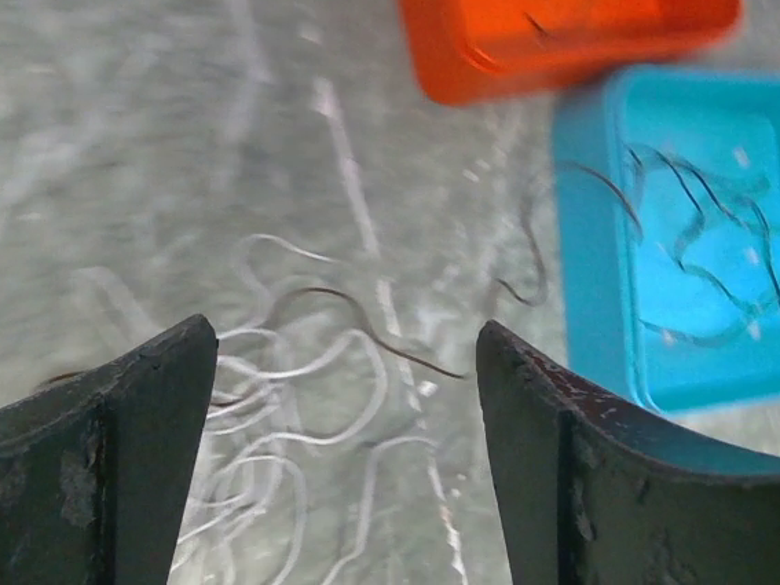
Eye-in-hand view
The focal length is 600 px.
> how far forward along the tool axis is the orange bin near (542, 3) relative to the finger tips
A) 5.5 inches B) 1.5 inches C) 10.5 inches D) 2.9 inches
C
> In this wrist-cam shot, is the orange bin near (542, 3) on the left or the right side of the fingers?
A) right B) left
A
